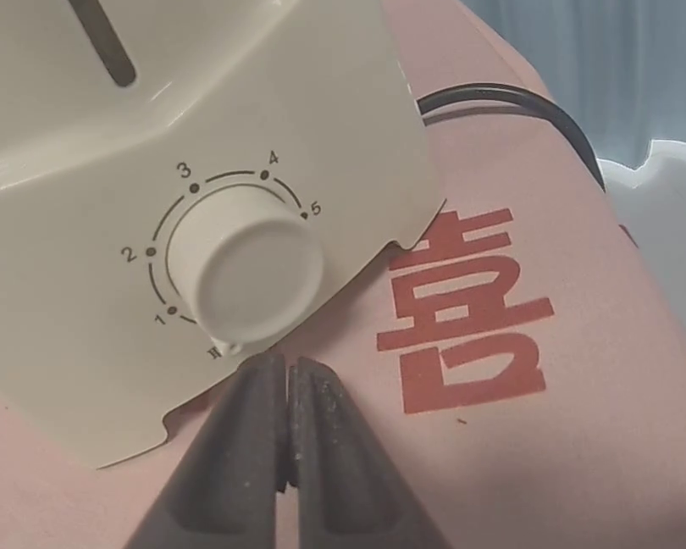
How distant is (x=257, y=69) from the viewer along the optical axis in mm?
76

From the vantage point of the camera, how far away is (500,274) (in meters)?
0.12

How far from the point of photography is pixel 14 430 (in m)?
0.12

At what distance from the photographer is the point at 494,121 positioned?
15.4cm

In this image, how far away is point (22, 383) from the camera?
3.24 inches

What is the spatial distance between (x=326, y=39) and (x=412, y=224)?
0.06 meters

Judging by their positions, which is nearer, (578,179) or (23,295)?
(23,295)

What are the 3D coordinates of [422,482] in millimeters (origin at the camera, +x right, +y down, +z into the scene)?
(16, 43, 90)

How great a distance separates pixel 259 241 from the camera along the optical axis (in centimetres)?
8.0

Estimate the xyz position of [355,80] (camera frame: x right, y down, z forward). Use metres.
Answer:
(0.003, -0.042, 0.090)

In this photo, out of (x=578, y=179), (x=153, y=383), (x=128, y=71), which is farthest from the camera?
(x=578, y=179)

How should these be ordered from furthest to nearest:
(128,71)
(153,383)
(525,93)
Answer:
(525,93) > (153,383) > (128,71)

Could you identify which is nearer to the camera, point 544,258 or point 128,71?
point 128,71

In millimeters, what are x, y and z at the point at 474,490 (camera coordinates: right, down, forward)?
(26, 43, 86)

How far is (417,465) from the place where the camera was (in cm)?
9.3

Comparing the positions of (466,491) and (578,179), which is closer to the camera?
(466,491)

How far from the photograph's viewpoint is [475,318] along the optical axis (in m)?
0.11

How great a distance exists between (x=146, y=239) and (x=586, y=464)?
0.310 feet

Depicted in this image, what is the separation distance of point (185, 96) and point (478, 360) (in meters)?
0.09

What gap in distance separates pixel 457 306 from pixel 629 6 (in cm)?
104.2

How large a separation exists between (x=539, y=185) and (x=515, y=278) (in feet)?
0.12

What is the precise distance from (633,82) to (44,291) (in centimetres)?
119.3

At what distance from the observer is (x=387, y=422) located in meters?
0.10
